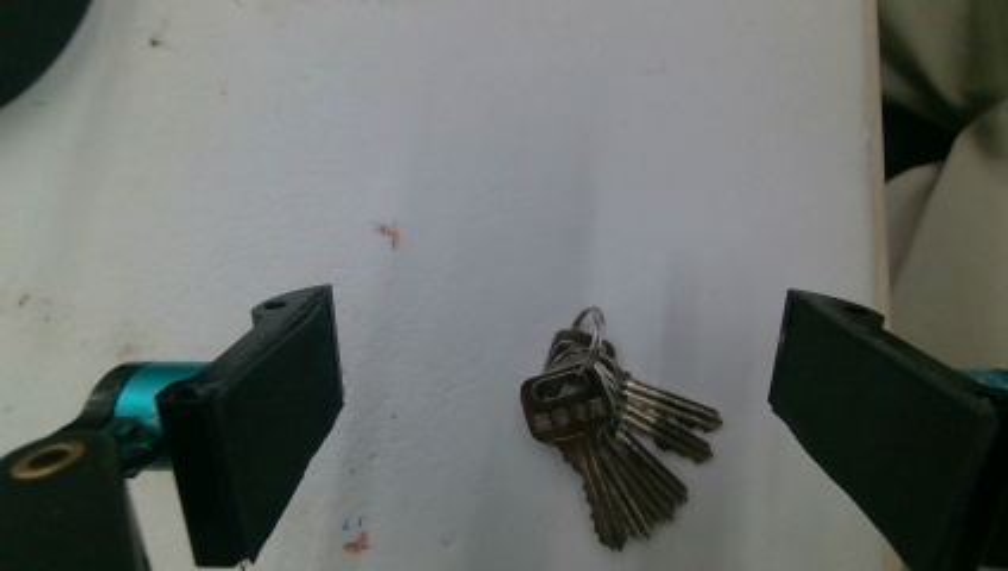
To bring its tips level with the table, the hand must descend 4.6 cm.
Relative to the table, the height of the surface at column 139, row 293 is 0.0 cm.
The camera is 15.9 cm above the table.
